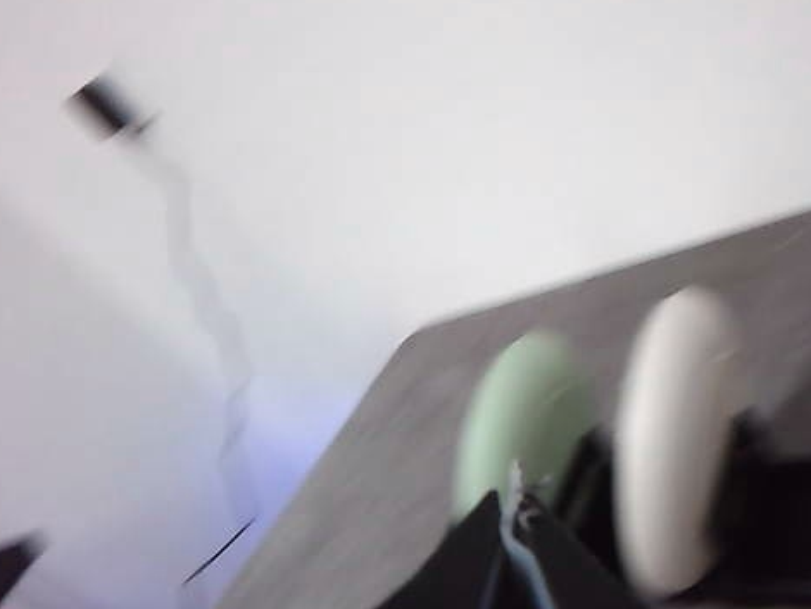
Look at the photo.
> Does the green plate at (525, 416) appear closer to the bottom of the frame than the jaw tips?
no
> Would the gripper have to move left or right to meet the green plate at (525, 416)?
right
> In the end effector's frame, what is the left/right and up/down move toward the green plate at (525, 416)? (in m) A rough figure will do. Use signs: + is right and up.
0.01, -0.16
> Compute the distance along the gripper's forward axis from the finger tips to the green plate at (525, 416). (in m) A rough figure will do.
0.37
